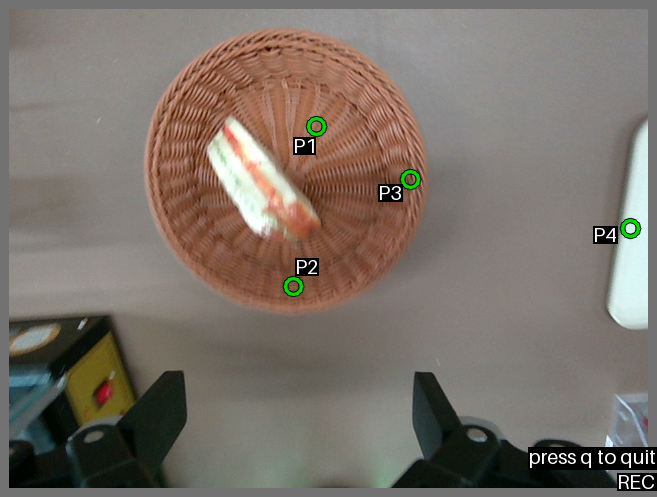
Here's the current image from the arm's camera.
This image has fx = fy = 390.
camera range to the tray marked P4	46 cm
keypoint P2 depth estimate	47 cm
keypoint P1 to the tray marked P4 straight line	39 cm
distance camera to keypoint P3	41 cm
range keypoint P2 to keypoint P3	19 cm
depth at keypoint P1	42 cm
